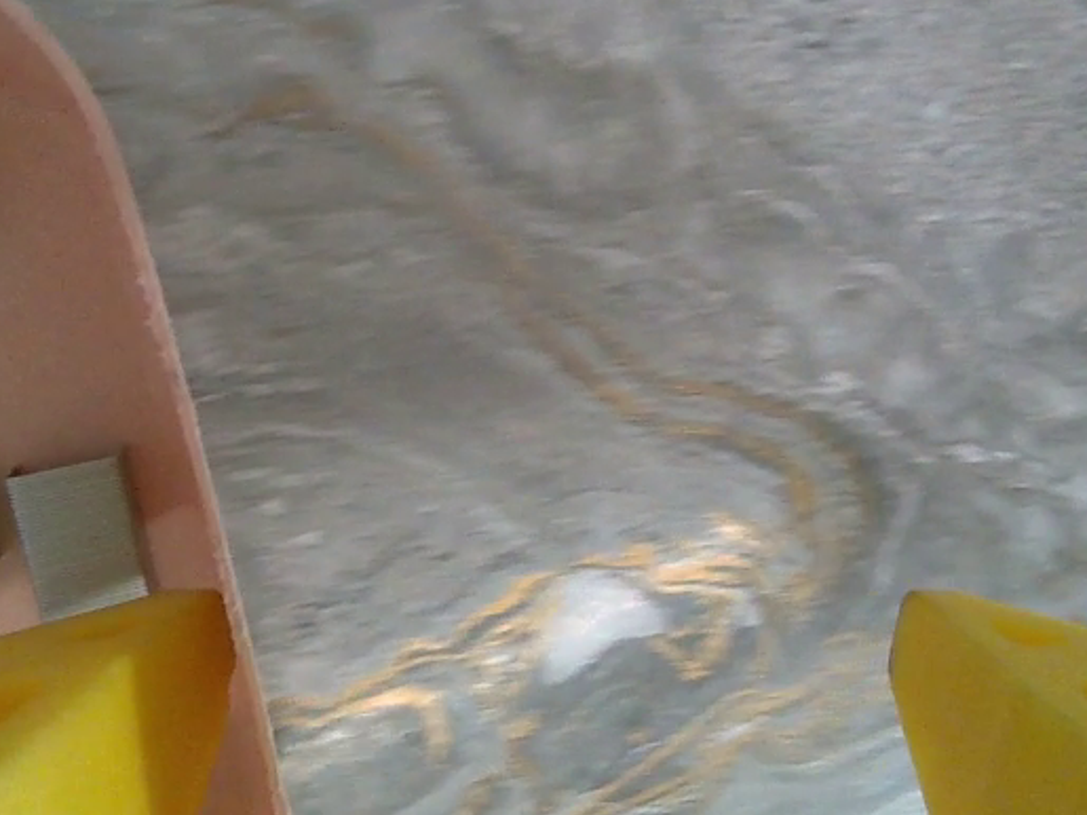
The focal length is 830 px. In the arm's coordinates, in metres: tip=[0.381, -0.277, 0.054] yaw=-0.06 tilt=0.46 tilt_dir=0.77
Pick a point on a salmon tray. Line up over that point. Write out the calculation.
Salmon tray: pixel (150, 347)
Going straight down, the gripper lands at: (490, 534)
Offset right in the image: about -0.043 m
Offset up in the image: about 0.032 m
Image right, in the arm's axes = (cos(yaw), sin(yaw)) = (cos(-0.06), sin(-0.06)) = (0.998, -0.060)
Image up, in the arm's axes = (-sin(yaw), cos(yaw)) = (0.060, 0.998)
Move = offset right * image right + offset up * image up = -0.043 * (0.998, -0.060) + 0.032 * (0.060, 0.998) = (-0.041, 0.035) m
New position = tip + move = (0.381, -0.277) + (-0.041, 0.035) = (0.340, -0.242) m
Distance to move = sqrt((-0.041)^2 + 0.035^2) = 0.054 m
Lined up to begin with (within 0.02 m)? 0.054 >= 0.02, so no
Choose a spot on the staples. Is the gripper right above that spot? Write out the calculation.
Staples: pixel (74, 533)
Going straight down, the gripper lands at: (490, 534)
Offset right in the image: about -0.054 m
Offset up in the image: about 0.010 m
Image right, in the arm's axes = (cos(yaw), sin(yaw)) = (cos(-0.06), sin(-0.06)) = (0.998, -0.060)
Image up, in the arm's axes = (-sin(yaw), cos(yaw)) = (0.060, 0.998)
Move = offset right * image right + offset up * image up = -0.054 * (0.998, -0.060) + 0.010 * (0.060, 0.998) = (-0.053, 0.013) m
New position = tip + move = (0.381, -0.277) + (-0.053, 0.013) = (0.328, -0.264) m
Distance to move = sqrt((-0.053)^2 + 0.013^2) = 0.055 m
Lined up (within 0.02 m)? 0.055 >= 0.02, so no
